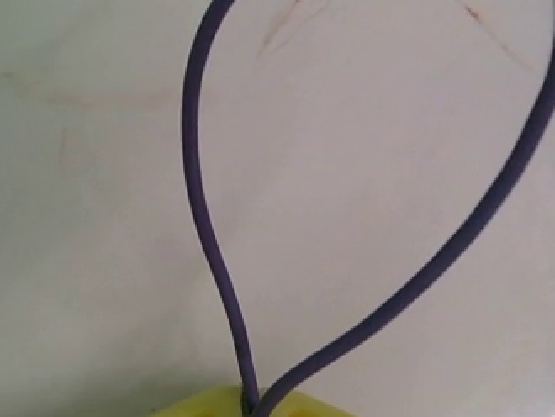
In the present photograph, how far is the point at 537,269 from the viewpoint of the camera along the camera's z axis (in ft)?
0.386

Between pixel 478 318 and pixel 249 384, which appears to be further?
pixel 478 318

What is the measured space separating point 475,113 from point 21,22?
84mm

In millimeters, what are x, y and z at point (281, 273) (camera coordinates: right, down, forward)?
(1, 10, 107)

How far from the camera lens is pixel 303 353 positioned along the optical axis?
10.4 centimetres

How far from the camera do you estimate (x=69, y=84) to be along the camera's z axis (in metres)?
0.109

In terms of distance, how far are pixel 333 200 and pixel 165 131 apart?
0.101ft

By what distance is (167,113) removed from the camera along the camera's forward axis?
0.365 feet

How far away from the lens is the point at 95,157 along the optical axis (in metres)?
0.106

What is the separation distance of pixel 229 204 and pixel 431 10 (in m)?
0.058

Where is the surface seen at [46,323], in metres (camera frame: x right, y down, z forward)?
(-0.034, 0.017, 0.097)

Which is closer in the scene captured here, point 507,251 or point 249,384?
point 249,384

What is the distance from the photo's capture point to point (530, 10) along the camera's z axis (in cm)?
13.6

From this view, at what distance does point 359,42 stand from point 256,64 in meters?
0.021

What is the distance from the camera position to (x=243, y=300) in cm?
10.4

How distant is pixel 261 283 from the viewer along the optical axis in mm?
106
